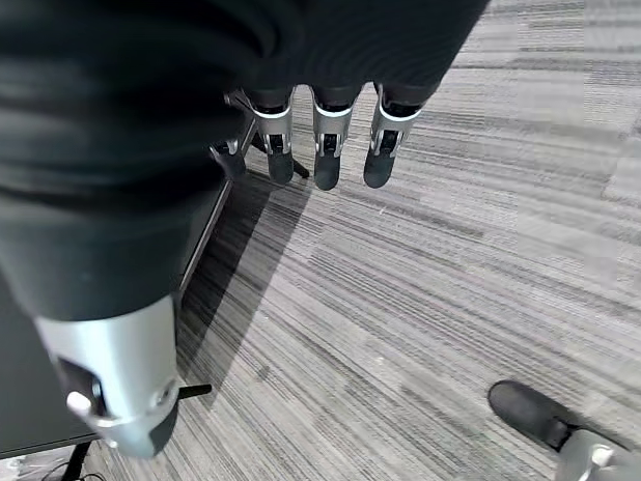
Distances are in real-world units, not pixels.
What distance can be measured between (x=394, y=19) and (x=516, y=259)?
0.605 metres

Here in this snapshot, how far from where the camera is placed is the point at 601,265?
1.695 ft

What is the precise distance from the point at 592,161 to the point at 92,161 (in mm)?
703

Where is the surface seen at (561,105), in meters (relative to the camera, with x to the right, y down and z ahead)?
(0.416, -0.234, 0.607)

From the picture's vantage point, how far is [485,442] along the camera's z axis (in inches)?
20.75

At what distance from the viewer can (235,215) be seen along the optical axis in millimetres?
1051

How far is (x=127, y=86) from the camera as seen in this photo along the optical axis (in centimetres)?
4.8

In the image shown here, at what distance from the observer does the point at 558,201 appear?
57.1cm

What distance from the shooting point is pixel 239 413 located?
0.820m

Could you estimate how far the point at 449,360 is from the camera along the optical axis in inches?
23.13

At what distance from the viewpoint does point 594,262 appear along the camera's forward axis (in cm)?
52.2

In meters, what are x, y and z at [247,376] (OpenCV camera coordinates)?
(-0.193, 0.358, 0.839)

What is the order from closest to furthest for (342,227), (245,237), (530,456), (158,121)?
(158,121), (530,456), (342,227), (245,237)

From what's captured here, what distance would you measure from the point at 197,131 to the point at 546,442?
2.066 feet

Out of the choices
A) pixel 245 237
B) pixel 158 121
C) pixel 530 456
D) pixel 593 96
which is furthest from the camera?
pixel 245 237

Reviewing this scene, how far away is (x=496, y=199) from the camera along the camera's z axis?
24.60 inches

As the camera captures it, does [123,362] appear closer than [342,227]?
Yes

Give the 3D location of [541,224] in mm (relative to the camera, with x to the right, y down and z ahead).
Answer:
(367, -26, 574)

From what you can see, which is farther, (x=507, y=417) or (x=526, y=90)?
(x=526, y=90)

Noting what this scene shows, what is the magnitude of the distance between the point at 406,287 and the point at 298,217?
1.167 feet

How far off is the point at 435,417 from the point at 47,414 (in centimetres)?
69.6

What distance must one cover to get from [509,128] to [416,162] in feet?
0.571

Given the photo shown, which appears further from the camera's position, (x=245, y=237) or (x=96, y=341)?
(x=245, y=237)
